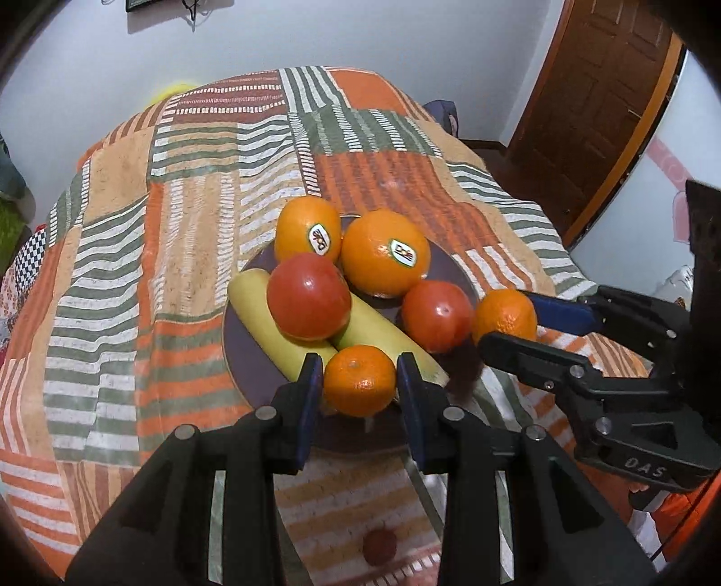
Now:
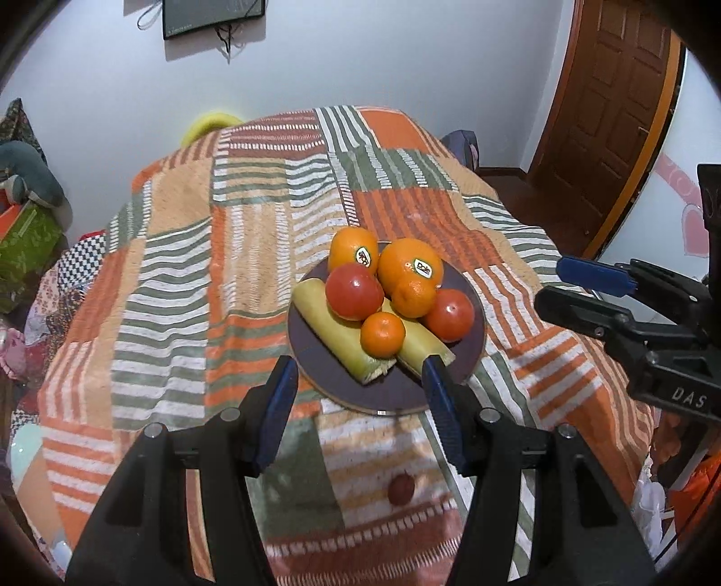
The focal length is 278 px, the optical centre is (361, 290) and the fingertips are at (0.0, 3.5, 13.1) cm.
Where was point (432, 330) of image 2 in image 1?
[416, 338]
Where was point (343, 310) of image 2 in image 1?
[290, 323]
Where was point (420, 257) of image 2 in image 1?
[398, 236]
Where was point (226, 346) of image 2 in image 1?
[153, 361]
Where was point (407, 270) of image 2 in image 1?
[381, 255]
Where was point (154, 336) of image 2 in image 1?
[85, 347]
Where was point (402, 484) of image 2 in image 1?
[380, 539]
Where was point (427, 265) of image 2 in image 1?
[409, 248]
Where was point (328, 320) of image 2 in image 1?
[273, 330]
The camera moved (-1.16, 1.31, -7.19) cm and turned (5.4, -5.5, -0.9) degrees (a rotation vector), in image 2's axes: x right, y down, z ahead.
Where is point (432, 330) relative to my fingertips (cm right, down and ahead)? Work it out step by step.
Same point in image 1: (416, 338)
Lens distortion: small
Corrected for the turn = (416, 338) rotated by (-5.4, 5.5, 0.9) degrees = (445, 368)
Parallax in y = 368 − 330 = 38 px
Pixels from centre = 368 − 290 = 78 px
Depth = (focal length × move down − pixels from centre × move ahead) / parallax = (278 × 1.31 − 78 × (-7.19)) / 38 = (364.18 − (-560.82)) / 38 = 925 / 38 = 24.3 cm
Right of the camera ≈ 6.4 cm
Down from the camera ≈ 3.6 cm
Offset = (right, down, depth) − fingertips = (6.4, 3.6, 24.3) − (0.0, 3.5, 13.1) = (6.4, 0.1, 11.2) cm
Would the fingertips close on that exact spot? no
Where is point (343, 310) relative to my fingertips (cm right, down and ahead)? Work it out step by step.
Same point in image 1: (290, 323)
Lens distortion: small
Corrected for the turn = (290, 323) rotated by (-5.4, 5.5, 0.9) degrees = (316, 348)
Parallax in y = 348 − 310 = 38 px
Pixels from centre = 348 − 290 = 58 px
Depth = (focal length × move down − pixels from centre × move ahead) / parallax = (278 × 1.31 − 58 × (-7.19)) / 38 = (364.18 − (-417.02)) / 38 = 781.2 / 38 = 20.6 cm
Right of the camera = (x − centre x) × depth / focal length = (343 − 361) × 20.6 / 278 = -1.3 cm
Down from the camera = (y − centre y) × depth / focal length = (310 − 290) × 20.6 / 278 = 1.5 cm
Offset = (right, down, depth) − fingertips = (-1.3, 1.5, 20.6) − (0.0, 3.5, 13.1) = (-1.3, -2.0, 7.5) cm
Would the fingertips close on that exact spot? no
